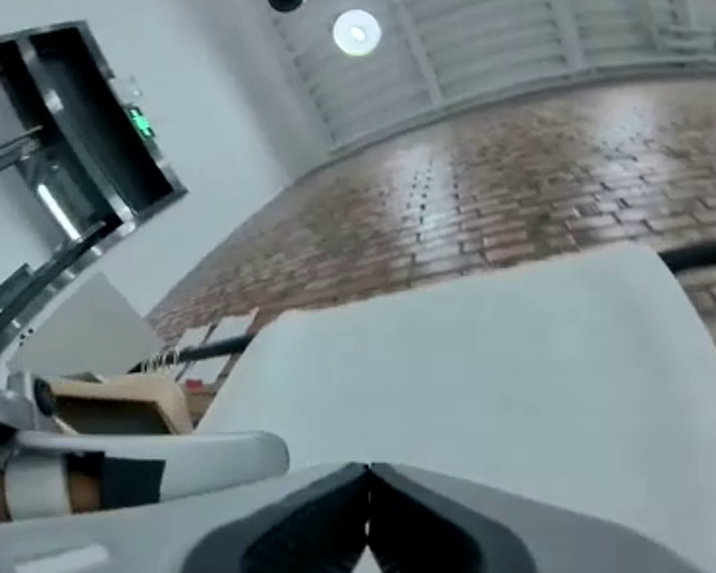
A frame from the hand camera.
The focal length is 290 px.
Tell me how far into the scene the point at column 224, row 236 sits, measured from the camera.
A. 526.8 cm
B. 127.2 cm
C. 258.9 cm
C.
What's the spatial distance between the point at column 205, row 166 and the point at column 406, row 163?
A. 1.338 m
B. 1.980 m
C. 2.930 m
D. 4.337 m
B.
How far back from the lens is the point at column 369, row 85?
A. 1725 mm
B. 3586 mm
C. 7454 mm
B.
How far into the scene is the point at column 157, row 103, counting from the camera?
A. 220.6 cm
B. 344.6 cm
A.
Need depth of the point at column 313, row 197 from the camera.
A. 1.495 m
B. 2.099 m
B.
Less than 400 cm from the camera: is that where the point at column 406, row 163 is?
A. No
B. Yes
B.
